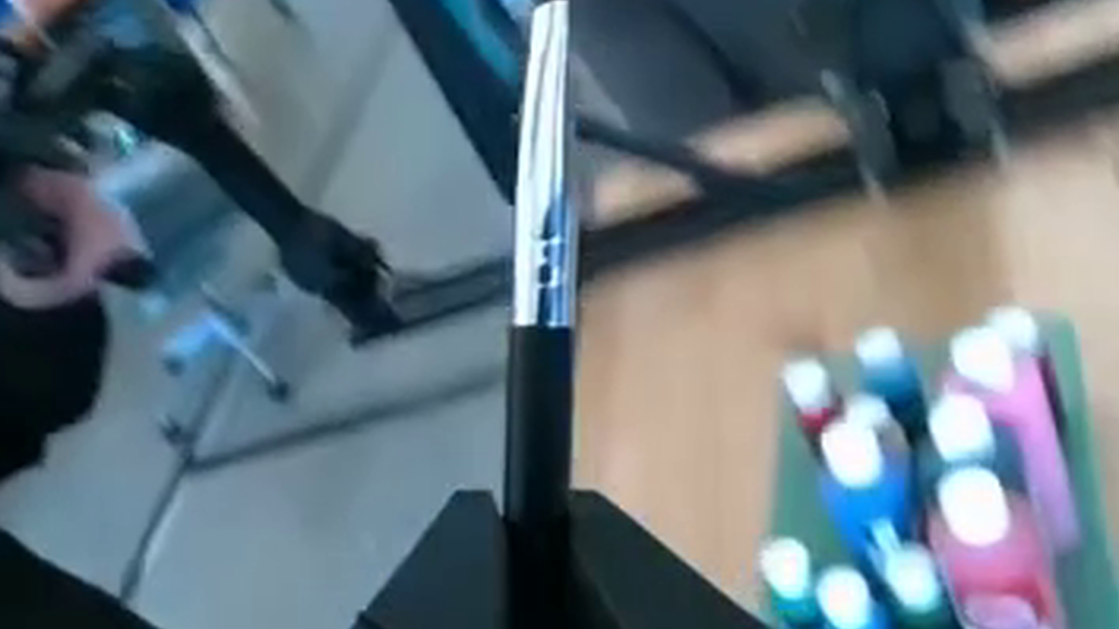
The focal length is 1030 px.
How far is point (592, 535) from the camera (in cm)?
9.3
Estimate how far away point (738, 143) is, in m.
1.10
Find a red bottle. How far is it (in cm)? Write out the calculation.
Position in the image: (987, 542)
Edges: (948, 582), (1046, 547)
Span in pixels = sqrt((1046 - 948)^2 + (582 - 547)^2) = 104 px
Physical span ≈ 4.7 cm
Distance from the camera = focal length * physical span / span in pixels = 1030 * 4.7 / 104 = 46.5 cm
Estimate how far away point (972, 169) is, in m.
0.89
